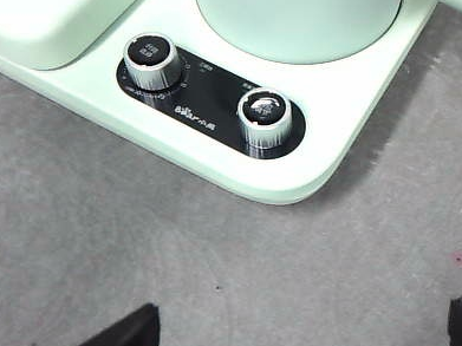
Vertically, in the tool's frame, how far is it from the tool tip's line to the pot near x=295, y=4? Reply in plain English. The up/down move of the end effector in its own frame that lines it up with the pot near x=295, y=4 is 6.2 centimetres up.
How far does the hand need to go straight ahead to be even with the pot near x=295, y=4? Reply in plain English. Moving straight along its axis, the tool tip reaches the level of the pot near x=295, y=4 after 23.3 centimetres.
I need to line up with the pot near x=295, y=4. How far sideways? Reply in plain English. The sideways correction needed to align the end effector with the pot near x=295, y=4 is 0.5 centimetres to the left.
